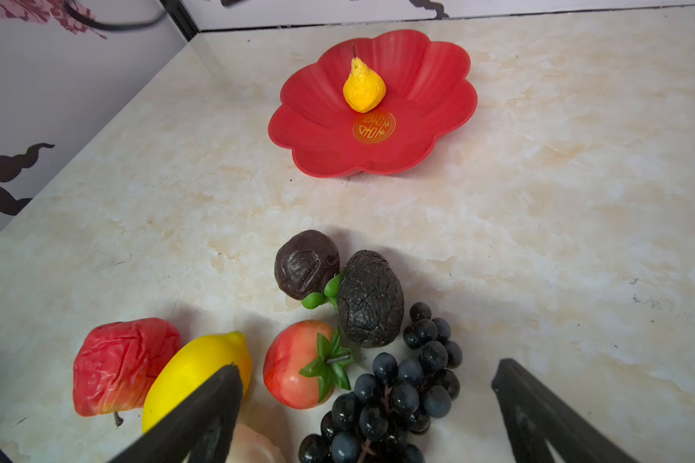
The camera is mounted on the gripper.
[request] A person stands opposite the camera, facing it. Is 'reach right from the dark avocado at (368,296)' the right advice for getting the lemon at (211,351)?
A: no
B: yes
[reply] B
[request] To tap the lemon at (211,351) on the edge nearest to the gripper, which edge should the gripper aim for, left or right as seen by the camera?
A: right
B: left
[reply] A
